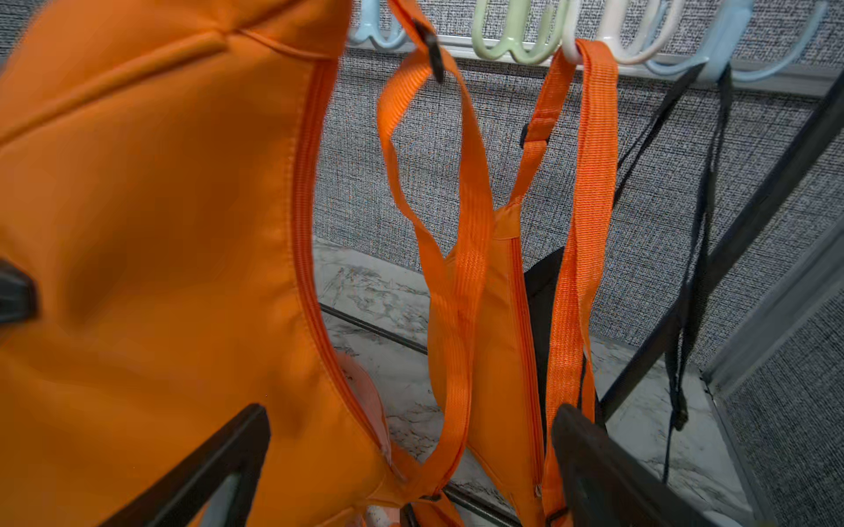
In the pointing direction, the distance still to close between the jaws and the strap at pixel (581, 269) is 13 cm.
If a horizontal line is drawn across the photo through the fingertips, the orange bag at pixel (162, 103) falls above it.
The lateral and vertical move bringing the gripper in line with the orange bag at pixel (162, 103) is 7 cm to the left and 9 cm up.
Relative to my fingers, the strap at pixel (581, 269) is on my right.
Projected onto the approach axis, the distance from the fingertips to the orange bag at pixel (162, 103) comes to 3 cm.
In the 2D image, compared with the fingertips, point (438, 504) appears lower.
